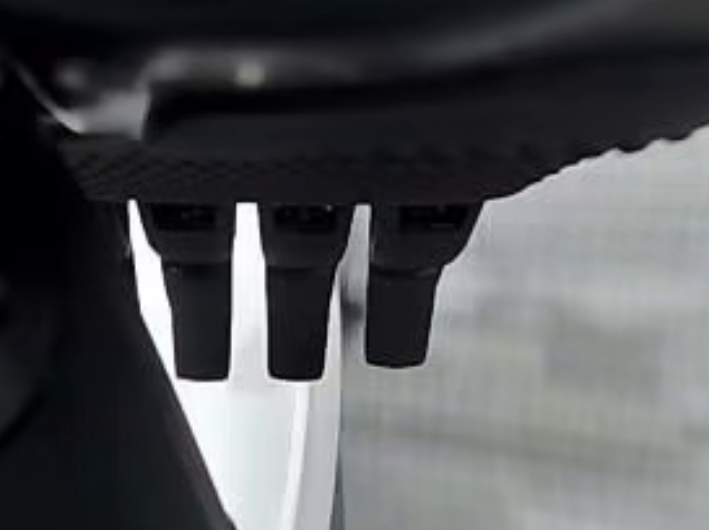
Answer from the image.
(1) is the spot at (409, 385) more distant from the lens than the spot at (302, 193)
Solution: Yes.
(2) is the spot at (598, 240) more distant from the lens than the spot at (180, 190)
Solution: Yes.
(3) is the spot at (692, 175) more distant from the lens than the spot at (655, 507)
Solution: Yes.
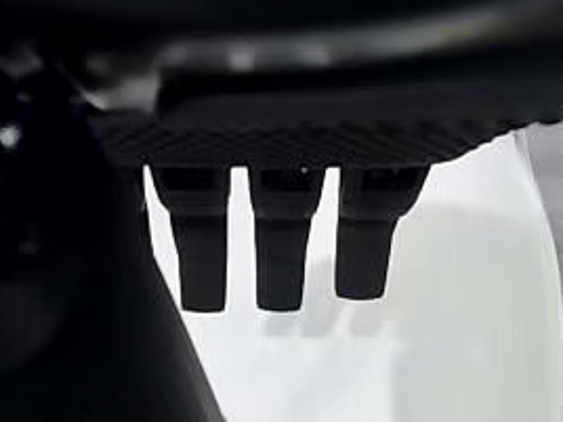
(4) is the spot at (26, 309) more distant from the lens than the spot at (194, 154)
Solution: No.
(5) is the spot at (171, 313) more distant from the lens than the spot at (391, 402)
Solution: No.
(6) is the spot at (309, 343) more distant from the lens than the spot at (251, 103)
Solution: Yes.
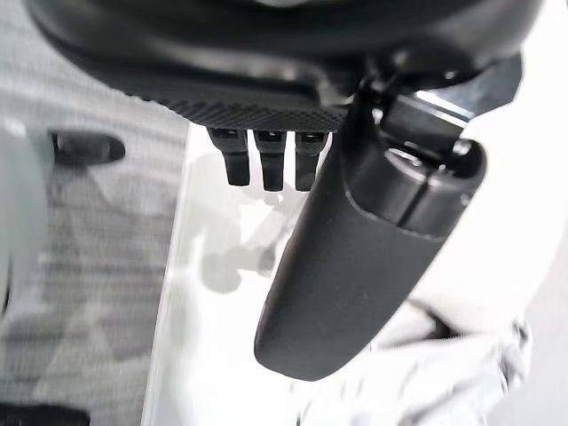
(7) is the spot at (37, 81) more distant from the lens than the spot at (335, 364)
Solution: Yes.
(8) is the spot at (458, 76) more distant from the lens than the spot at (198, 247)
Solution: No.
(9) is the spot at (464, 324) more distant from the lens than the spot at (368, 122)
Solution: Yes.
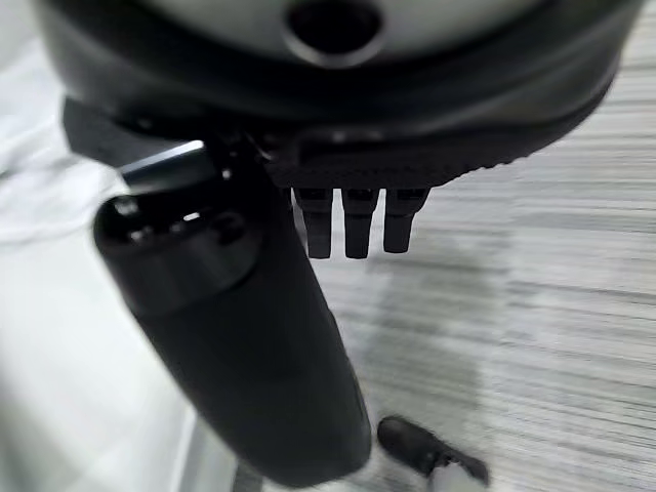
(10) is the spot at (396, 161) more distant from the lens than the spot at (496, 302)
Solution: No.
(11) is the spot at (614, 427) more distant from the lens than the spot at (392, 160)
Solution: Yes.
